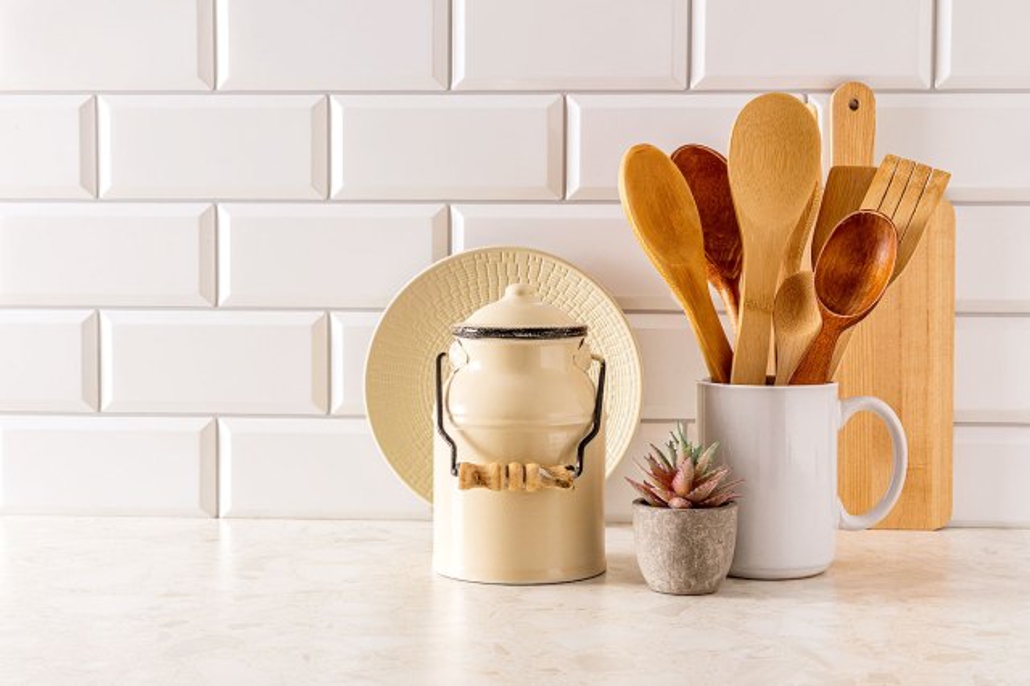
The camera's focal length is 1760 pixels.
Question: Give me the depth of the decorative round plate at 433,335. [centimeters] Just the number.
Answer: 117

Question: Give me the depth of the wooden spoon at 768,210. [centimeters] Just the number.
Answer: 102

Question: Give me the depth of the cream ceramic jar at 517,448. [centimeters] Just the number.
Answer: 100

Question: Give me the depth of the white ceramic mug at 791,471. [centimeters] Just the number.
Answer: 101

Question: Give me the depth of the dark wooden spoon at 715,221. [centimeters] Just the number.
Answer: 108

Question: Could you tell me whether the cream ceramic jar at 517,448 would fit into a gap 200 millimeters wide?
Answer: yes

